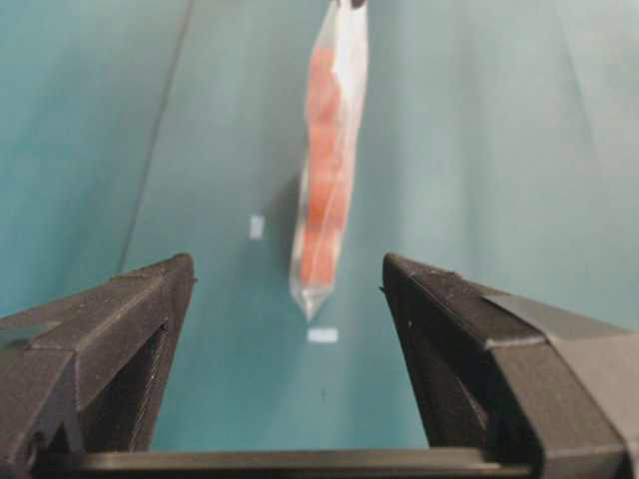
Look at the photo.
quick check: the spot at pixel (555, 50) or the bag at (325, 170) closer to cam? Between the spot at pixel (555, 50) and the bag at (325, 170), the one more in the foreground is the bag at (325, 170).
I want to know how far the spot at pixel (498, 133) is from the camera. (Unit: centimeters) The z-distance from the camera to the spot at pixel (498, 133) is 41.4 centimeters.
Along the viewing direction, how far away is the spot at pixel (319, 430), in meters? In camera coordinates, the spot at pixel (319, 430) has a depth of 0.312 meters.
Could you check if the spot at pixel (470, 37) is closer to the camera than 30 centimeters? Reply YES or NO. NO.
